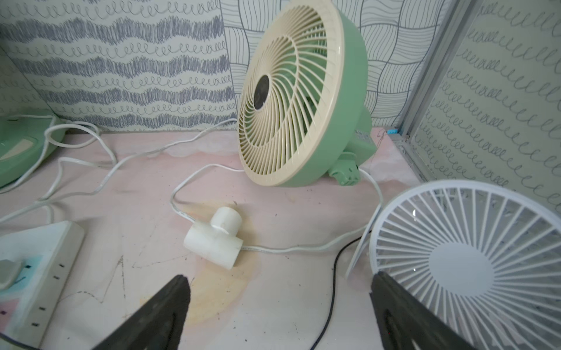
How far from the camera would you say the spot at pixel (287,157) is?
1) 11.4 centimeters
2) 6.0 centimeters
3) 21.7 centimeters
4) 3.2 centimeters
3) 21.7 centimeters
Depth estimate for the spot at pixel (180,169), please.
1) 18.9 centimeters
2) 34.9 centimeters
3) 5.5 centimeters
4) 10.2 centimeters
2) 34.9 centimeters
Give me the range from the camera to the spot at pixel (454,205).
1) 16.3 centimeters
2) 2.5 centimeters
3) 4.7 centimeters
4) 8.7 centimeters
1) 16.3 centimeters
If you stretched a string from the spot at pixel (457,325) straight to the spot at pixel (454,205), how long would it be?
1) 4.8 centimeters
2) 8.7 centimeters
2) 8.7 centimeters
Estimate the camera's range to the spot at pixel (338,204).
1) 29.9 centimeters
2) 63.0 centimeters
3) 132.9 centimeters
1) 29.9 centimeters
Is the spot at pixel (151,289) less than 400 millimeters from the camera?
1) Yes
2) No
1) Yes
